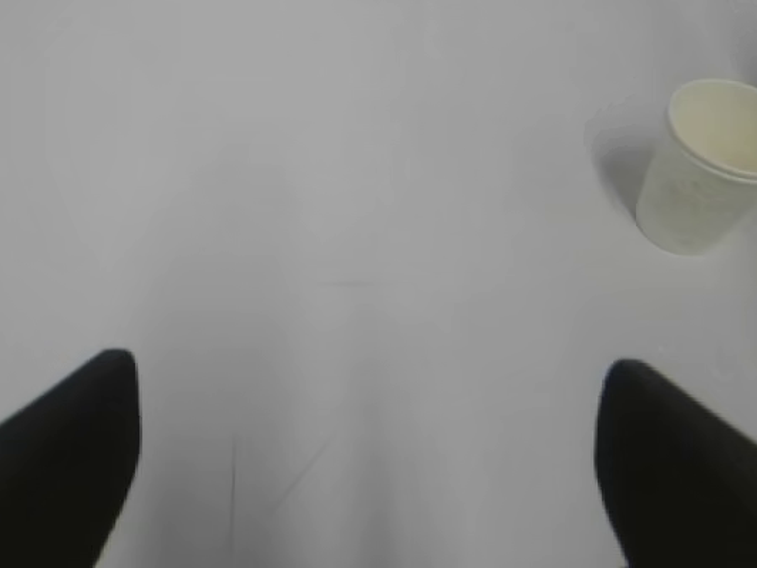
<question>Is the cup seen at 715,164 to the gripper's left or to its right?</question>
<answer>Right.</answer>
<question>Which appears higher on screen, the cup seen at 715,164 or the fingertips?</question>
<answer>The cup seen at 715,164.</answer>
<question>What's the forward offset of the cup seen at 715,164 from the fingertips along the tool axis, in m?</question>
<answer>0.250 m.</answer>
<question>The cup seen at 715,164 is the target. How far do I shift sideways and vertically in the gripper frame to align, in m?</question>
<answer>0.177 m right, 0.035 m down.</answer>
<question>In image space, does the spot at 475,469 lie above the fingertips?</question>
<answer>No.</answer>
